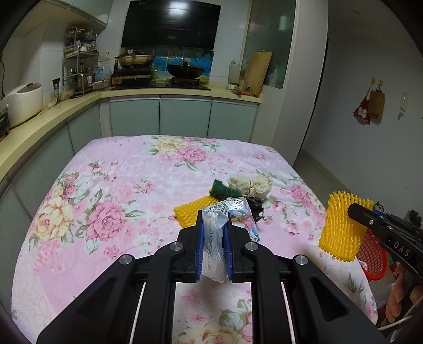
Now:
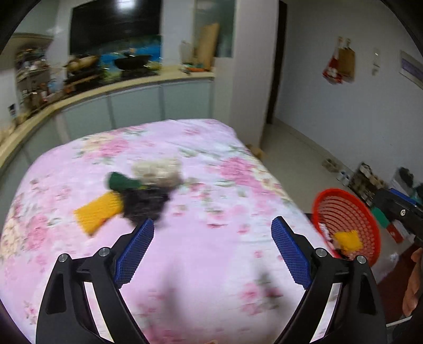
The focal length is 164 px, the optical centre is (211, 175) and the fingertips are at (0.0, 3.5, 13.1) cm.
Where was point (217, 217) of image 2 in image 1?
[293, 228]
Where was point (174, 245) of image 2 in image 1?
[269, 245]
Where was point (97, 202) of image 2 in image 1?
[197, 204]
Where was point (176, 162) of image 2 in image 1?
[269, 182]
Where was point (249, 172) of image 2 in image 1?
[308, 198]
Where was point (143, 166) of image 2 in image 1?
[243, 180]
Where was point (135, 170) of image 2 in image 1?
[231, 181]
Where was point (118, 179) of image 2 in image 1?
[221, 187]
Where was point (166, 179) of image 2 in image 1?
[261, 194]
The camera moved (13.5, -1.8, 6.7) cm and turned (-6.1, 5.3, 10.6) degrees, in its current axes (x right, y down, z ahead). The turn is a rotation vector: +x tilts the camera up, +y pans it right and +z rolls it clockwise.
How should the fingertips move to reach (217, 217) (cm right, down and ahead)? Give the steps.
In image 1: (293, 228)
Lens distortion: too large to triangulate
Depth by eye: about 22.4 cm
Right of the camera = (x - centre x) * depth / focal length = (217 - 211) * 22.4 / 164 = 0.8 cm
Down from the camera = (y - centre y) * depth / focal length = (217 - 175) * 22.4 / 164 = 5.7 cm
From the fingertips = (right, down, depth) - fingertips = (0.8, 5.7, 22.4) - (0.0, 3.5, 13.1) = (0.8, 2.2, 9.3) cm
Between the fingers? no
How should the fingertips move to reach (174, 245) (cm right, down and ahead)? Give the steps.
In image 1: (269, 245)
Lens distortion: too large to triangulate
Depth by eye: about 18.8 cm
Right of the camera: about -4.6 cm
Down from the camera: about 8.7 cm
From the fingertips = (right, down, depth) - fingertips = (-4.6, 8.7, 18.8) - (0.0, 3.5, 13.1) = (-4.6, 5.2, 5.7) cm
Between the fingers? no
